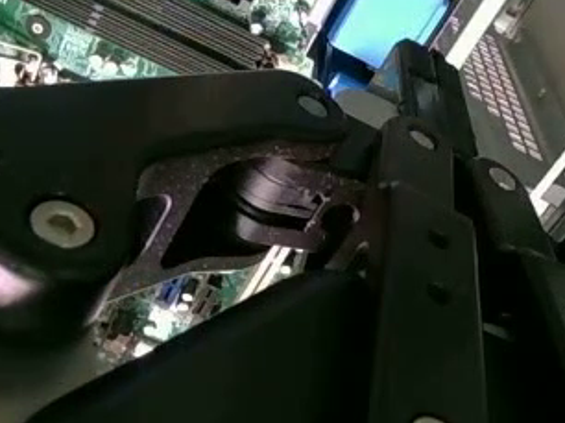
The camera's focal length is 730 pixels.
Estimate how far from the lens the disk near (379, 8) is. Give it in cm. around 18.6 cm
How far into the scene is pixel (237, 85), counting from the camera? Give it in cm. around 11.0 cm
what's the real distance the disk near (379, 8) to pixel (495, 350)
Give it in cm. around 11.8 cm
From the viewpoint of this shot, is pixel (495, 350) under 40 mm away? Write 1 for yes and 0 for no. 0
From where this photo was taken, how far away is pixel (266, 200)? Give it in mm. around 113 mm
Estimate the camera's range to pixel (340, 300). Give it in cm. around 8.9 cm
